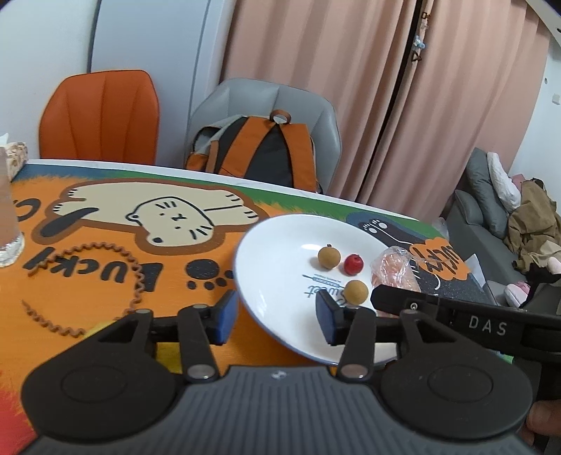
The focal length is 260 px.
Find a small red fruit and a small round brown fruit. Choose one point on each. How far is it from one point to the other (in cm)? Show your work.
Small red fruit: pixel (353, 264), depth ≈ 30.1 cm
Small round brown fruit: pixel (328, 256), depth ≈ 29.4 cm
Difference across the image ≈ 3.4 cm
Depth difference = 30.1 − 29.4 = 0.7 cm
Straight-line distance = √(difference across the image² + depth difference²) = √(3.4² + 0.7²) = 3.5 cm
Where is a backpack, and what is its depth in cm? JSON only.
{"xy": [262, 149], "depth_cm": 68.0}
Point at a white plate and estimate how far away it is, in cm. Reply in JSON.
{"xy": [279, 275], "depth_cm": 27.8}
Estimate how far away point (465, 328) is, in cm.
9.3
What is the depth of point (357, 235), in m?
0.33
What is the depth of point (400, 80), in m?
1.25
